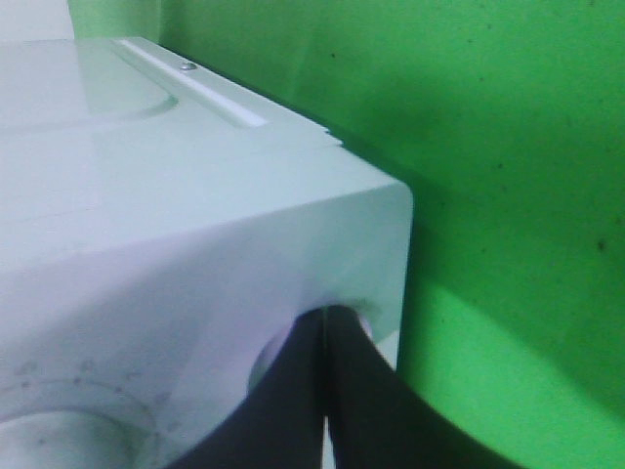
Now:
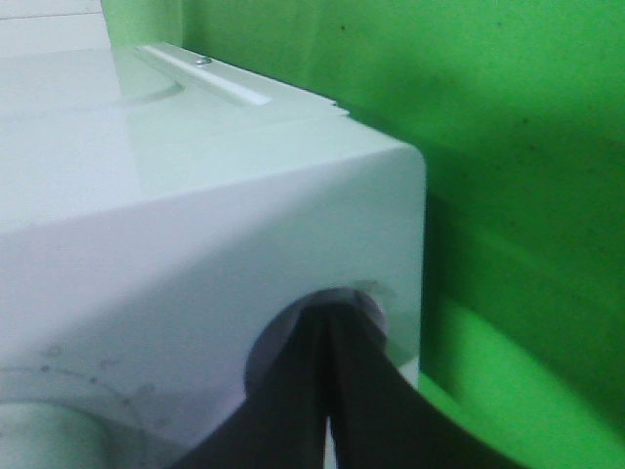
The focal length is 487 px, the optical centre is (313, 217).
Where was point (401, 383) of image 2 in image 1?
on the gripper
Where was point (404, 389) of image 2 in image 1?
on the gripper
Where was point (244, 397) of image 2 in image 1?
on the gripper
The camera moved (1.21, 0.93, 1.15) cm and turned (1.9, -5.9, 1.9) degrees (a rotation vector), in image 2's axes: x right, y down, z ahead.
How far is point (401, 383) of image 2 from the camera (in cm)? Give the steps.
In image 1: it moves with the camera, so can't triangulate
Depth by eye ≈ 8.3 cm
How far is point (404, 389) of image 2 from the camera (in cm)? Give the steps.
In image 1: it moves with the camera, so can't triangulate
Depth by eye ≈ 8.1 cm
